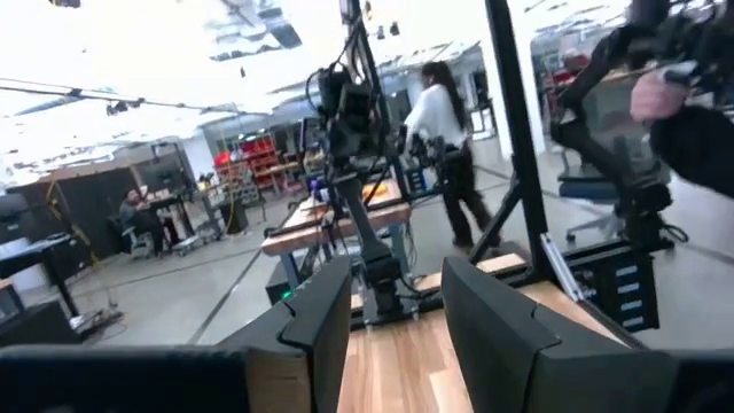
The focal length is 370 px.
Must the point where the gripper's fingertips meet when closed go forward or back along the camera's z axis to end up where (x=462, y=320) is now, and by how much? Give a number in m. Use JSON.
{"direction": "back", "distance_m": 0.021}

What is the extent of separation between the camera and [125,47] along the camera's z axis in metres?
4.157

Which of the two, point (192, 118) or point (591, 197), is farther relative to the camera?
point (192, 118)

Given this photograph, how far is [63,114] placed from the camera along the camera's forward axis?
4424mm

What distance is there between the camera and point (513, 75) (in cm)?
75.2

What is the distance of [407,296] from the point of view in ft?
2.885

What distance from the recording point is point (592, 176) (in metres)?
2.769

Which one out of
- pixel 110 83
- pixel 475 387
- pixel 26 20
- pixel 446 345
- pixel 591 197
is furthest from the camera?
pixel 110 83

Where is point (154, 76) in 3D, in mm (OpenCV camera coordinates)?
(-2900, -1796, 4959)

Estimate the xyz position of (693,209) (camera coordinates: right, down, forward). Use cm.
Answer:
(274.7, -0.2, 311.7)

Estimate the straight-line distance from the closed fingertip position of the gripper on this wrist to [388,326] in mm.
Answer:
780

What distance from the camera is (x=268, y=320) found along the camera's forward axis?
68mm

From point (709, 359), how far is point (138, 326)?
436.7 centimetres

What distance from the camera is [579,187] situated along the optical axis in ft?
8.994

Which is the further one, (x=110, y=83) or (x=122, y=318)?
(x=110, y=83)

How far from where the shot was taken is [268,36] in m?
4.852

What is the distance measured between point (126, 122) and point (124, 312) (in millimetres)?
2495

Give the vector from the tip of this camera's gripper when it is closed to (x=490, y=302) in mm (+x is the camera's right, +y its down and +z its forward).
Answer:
(15, 0, -34)

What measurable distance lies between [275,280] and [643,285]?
1.938 meters

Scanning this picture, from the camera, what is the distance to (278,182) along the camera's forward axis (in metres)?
5.621

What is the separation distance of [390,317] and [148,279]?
5.369m

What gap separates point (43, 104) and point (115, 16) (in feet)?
5.081

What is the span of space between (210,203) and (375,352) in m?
5.203

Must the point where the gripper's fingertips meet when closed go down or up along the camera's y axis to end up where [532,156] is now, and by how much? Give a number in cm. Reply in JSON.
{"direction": "up", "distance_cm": 13.1}

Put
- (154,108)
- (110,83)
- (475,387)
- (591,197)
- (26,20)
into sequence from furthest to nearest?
(154,108) > (110,83) > (26,20) > (591,197) > (475,387)

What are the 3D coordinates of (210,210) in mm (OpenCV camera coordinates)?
(-2322, 13, 5408)
